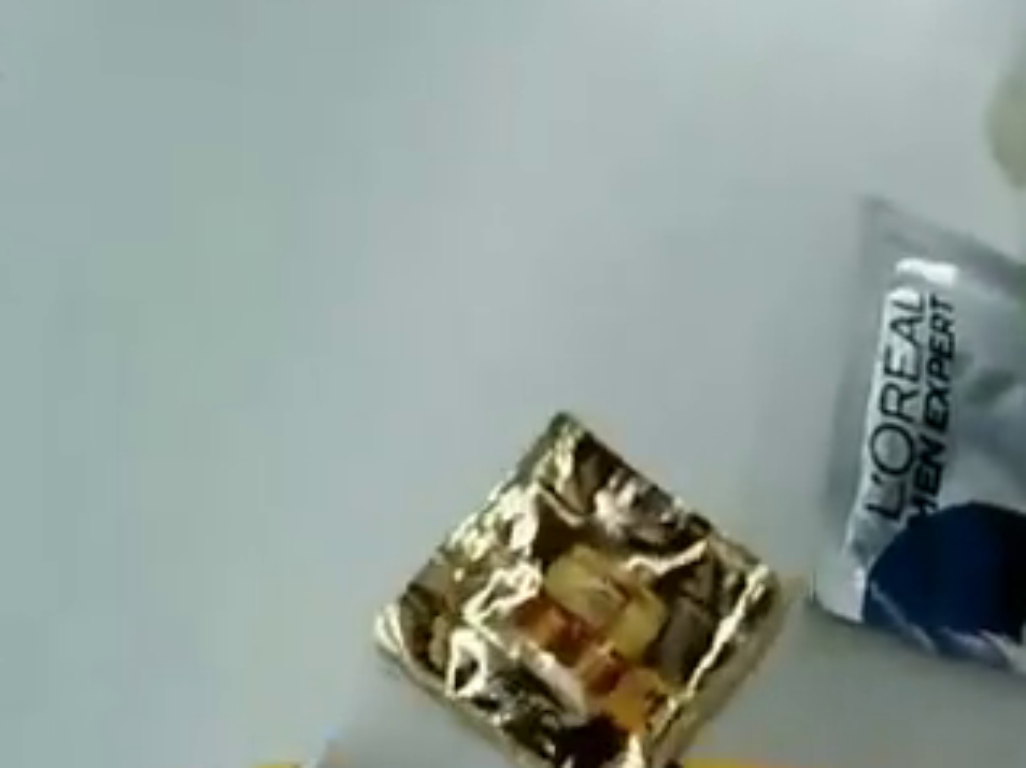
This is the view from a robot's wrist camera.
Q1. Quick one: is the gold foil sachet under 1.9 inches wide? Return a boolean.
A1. False

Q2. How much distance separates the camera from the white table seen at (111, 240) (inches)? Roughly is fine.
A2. 7 inches.

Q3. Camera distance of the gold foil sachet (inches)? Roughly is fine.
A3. 5 inches.

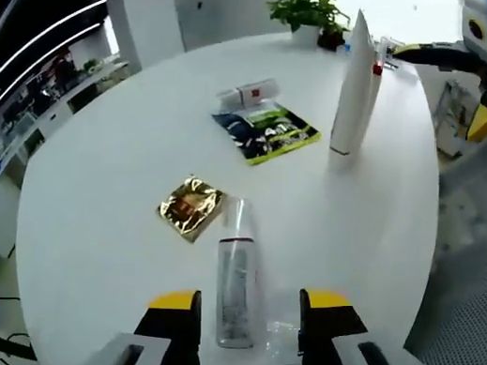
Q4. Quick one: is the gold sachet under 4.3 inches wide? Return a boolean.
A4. True

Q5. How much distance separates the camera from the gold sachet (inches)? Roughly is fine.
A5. 8 inches.

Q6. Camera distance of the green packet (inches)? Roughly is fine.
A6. 11 inches.

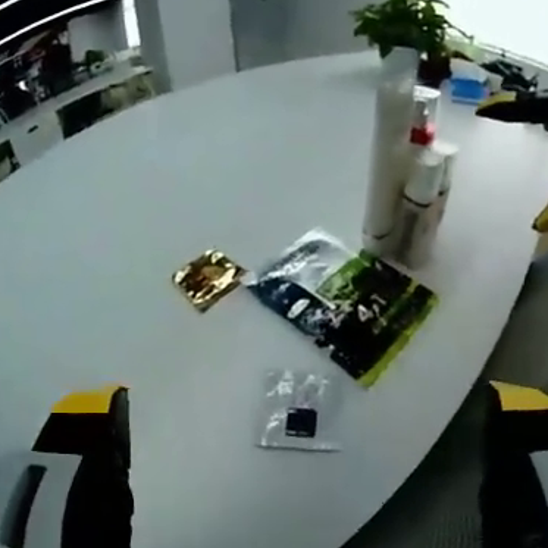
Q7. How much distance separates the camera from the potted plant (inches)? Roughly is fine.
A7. 30 inches.

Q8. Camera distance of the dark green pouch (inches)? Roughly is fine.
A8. 11 inches.

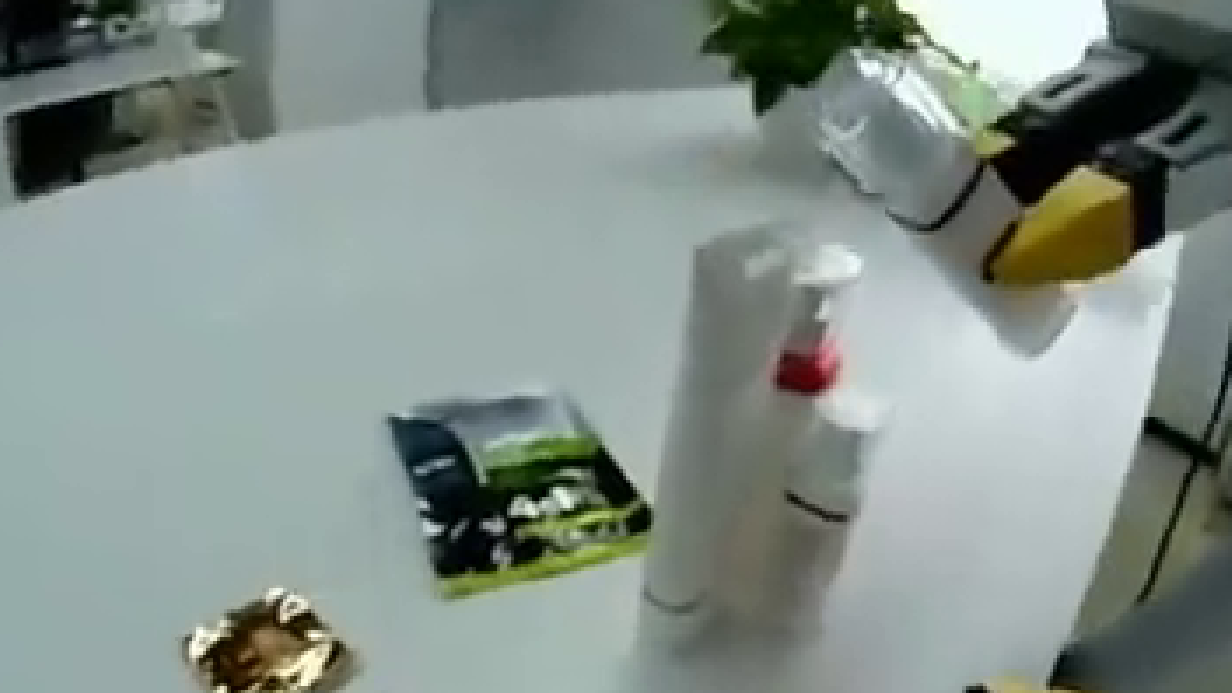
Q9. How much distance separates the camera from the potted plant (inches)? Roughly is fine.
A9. 39 inches.

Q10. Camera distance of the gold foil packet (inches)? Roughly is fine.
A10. 11 inches.

